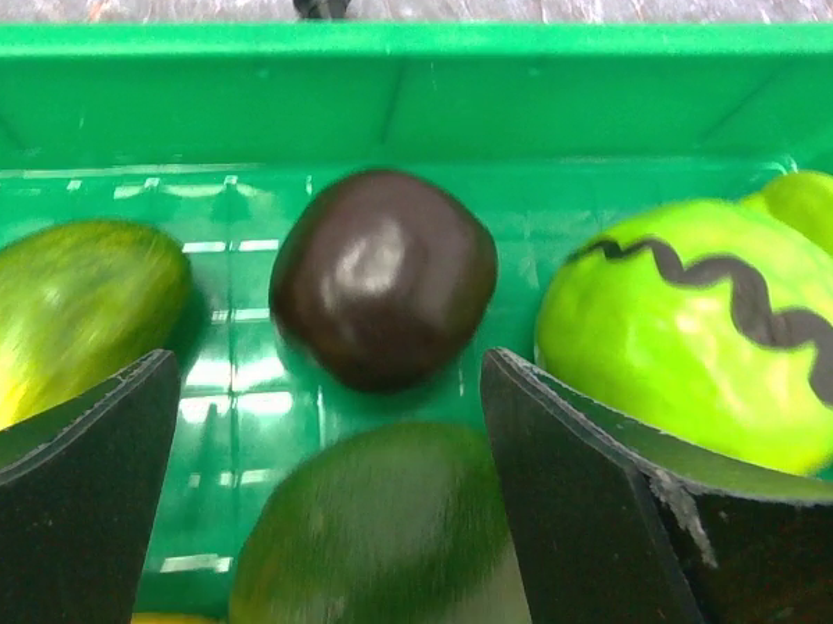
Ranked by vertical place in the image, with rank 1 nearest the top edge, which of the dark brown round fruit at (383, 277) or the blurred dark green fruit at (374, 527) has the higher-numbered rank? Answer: the blurred dark green fruit
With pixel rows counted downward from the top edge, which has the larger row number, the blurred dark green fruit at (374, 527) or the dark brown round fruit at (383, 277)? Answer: the blurred dark green fruit
